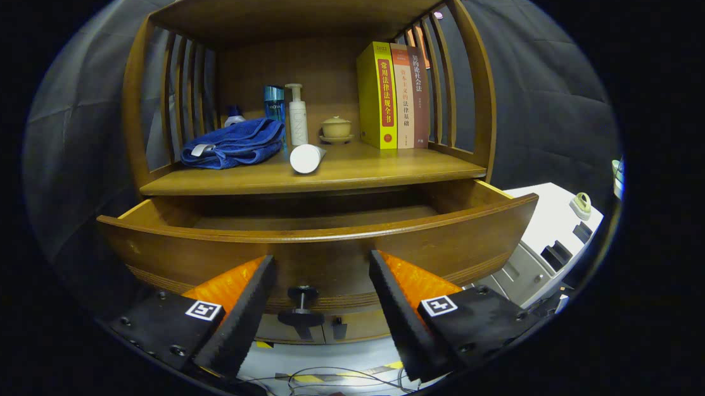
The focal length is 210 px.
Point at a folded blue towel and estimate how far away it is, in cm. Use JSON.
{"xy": [233, 144], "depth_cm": 34.8}
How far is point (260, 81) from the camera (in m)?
0.553
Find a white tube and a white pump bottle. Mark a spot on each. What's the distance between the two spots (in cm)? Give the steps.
White tube: pixel (307, 158), depth ≈ 27.4 cm
White pump bottle: pixel (297, 115), depth ≈ 54.5 cm
Gap in the image plane ≈ 17.4 cm
Depth gap = 54.5 - 27.4 = 27.1 cm
Straight-line distance = sqrt(gap in the image plane^2 + depth gap^2) = sqrt(17.4^2 + 27.1^2) = 32.2 cm
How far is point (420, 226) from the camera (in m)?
0.149
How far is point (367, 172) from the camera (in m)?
0.280
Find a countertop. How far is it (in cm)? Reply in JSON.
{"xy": [354, 176], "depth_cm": 26.4}
